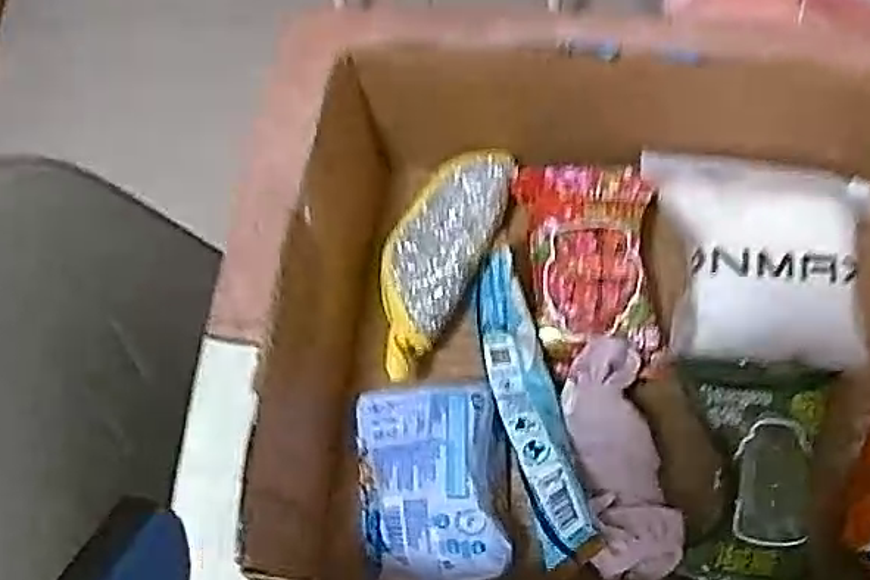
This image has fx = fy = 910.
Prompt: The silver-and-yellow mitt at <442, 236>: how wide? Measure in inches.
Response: 2.0 in.

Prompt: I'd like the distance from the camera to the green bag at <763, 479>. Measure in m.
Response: 0.385 m.

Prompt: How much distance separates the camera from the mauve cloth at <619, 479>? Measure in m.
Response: 0.402 m.

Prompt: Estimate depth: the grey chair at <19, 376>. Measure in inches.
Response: 16.6 in.

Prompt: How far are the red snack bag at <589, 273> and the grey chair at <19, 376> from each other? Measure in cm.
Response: 30.7 cm.

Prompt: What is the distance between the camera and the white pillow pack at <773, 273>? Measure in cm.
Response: 42.3 cm.

